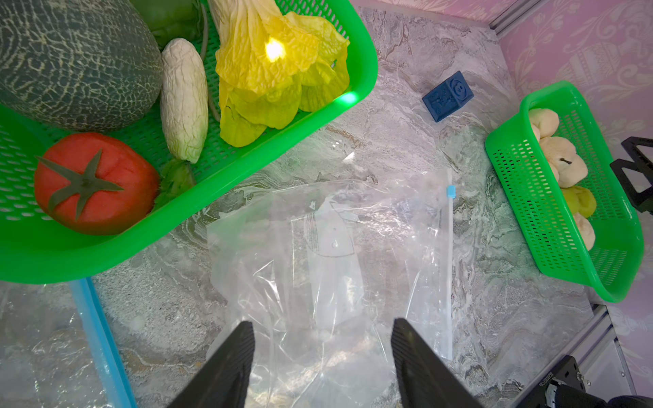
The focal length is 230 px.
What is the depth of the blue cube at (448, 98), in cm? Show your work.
True span ~ 5.4 cm
Edges: (439, 84), (457, 110)
Span in pixels = sqrt((457 - 439)**2 + (110 - 84)**2) = 32 px
Distance from the camera = focal length * true span / span in pixels = 230 * 5.4 / 32 = 38.8 cm
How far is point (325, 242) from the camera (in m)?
0.31
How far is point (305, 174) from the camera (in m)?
0.32
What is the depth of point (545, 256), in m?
0.45
